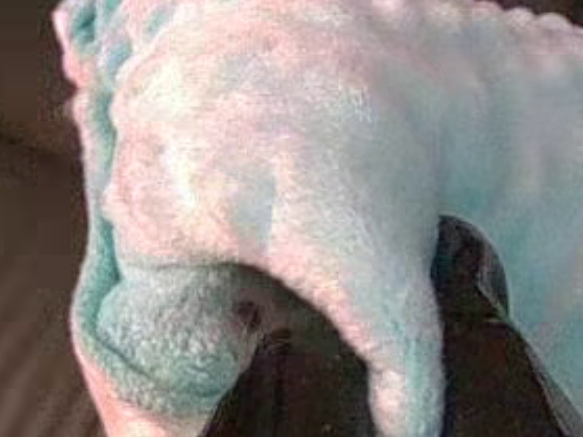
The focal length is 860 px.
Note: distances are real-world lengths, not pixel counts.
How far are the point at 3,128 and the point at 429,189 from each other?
490mm

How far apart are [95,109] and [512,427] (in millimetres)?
84

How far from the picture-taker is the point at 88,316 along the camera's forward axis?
108mm

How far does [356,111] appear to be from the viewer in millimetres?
94

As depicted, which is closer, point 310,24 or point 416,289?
point 416,289

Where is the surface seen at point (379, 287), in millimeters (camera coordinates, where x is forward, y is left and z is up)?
(73, -8, -6)

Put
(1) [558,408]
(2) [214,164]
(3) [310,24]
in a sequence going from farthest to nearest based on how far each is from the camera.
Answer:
(3) [310,24], (2) [214,164], (1) [558,408]

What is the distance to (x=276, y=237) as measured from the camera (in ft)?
0.263

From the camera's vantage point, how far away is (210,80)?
103mm

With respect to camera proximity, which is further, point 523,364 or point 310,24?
point 310,24

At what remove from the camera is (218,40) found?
0.115 metres

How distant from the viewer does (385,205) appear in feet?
0.270

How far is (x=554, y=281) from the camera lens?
0.414ft

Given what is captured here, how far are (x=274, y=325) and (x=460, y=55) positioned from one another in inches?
2.86

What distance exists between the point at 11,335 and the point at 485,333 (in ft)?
1.338

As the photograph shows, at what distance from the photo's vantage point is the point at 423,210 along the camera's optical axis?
0.094 metres

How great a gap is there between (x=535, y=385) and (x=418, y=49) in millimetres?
72

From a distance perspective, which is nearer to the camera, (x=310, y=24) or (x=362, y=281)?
(x=362, y=281)

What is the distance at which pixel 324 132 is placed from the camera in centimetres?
8.9

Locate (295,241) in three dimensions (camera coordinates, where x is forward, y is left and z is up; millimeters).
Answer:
(78, -1, -2)

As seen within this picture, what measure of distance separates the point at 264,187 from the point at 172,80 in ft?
0.105

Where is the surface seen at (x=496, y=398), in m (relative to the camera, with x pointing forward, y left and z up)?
(0.068, -0.017, -0.015)

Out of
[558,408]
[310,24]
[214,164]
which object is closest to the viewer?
[558,408]
